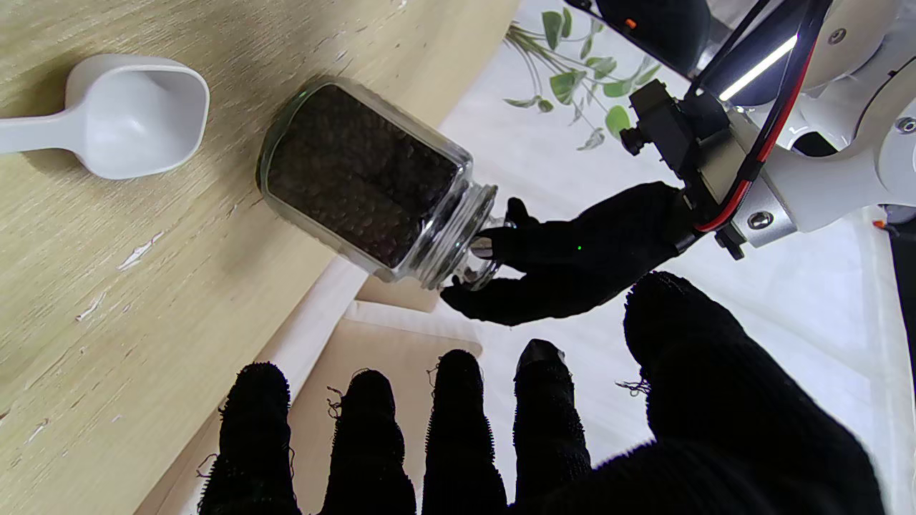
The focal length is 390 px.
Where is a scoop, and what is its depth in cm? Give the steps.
Location: (129, 118)
Opposite edges: (100, 177), (109, 54)
Size in the image = sqrt((109 - 100)^2 + (177 - 54)^2) = 123 px
True size: about 4.1 cm
Distance = focal length * true size / size in the image = 390 * 4.1 / 123 = 13.0 cm
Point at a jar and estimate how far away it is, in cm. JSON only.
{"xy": [357, 179], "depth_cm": 25.2}
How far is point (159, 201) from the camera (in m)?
0.20
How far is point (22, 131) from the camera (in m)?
0.11
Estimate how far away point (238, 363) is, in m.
0.47
